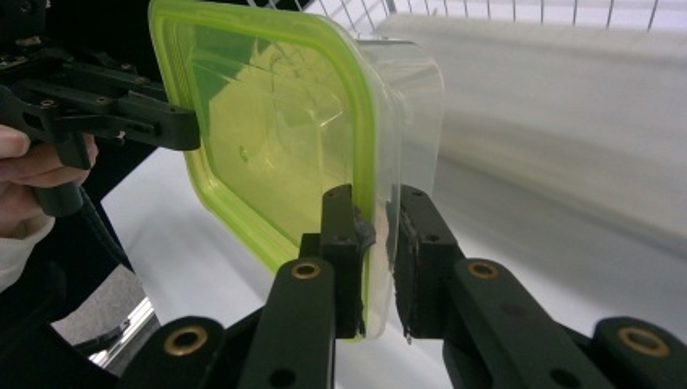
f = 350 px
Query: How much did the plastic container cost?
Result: Can't tell from the photo.
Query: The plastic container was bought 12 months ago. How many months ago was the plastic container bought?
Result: The plastic container was bought 12 months ago.
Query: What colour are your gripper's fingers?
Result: Black.
Query: With the spot at pixel (503, 256) as zero, what's the depth of the spot at pixel (133, 341)?
Result: About 965 millimetres.
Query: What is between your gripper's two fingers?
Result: The edge of the plastic container.
Query: Depth-wise, the lid near (266, 122) or the spot at pixel (449, 290): which comes first?
Result: The spot at pixel (449, 290).
